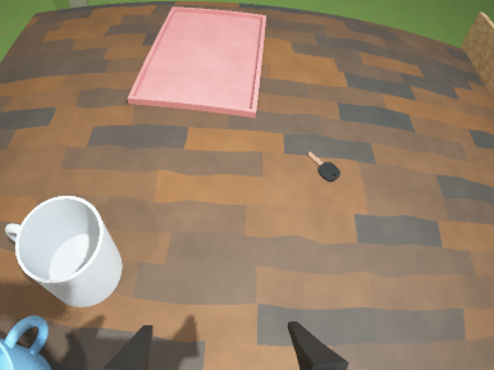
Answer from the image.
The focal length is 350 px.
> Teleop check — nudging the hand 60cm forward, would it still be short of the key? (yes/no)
No.
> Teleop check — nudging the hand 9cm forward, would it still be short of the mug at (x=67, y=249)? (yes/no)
Yes.
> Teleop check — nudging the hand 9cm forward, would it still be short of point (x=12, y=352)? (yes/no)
No.
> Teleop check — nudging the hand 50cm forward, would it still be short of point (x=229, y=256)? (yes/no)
No.
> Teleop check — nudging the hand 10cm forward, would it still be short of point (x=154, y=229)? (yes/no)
Yes.
